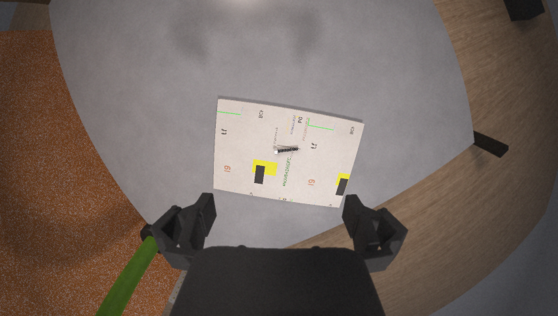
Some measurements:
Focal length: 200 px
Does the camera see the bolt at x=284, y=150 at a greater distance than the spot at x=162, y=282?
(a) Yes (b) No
b
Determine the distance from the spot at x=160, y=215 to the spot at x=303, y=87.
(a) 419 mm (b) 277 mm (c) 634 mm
a
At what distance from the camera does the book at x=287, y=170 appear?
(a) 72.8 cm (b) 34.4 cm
b
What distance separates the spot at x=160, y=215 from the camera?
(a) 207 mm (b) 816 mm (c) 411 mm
c
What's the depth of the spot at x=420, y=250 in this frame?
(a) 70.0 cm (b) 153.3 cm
b
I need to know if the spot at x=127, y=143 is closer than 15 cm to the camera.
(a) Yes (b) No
b
